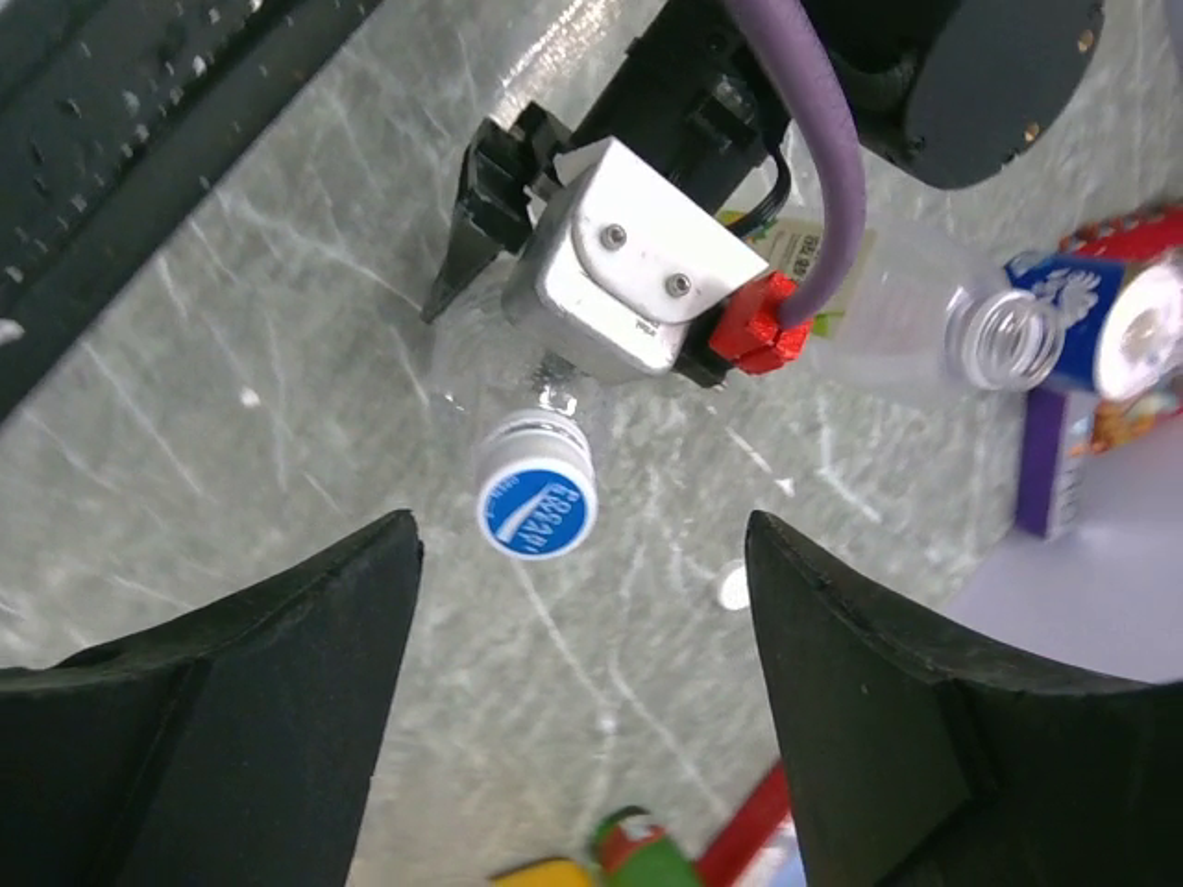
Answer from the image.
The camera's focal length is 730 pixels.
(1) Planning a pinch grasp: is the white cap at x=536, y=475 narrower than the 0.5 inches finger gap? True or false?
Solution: false
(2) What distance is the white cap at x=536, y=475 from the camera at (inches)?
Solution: 6.7
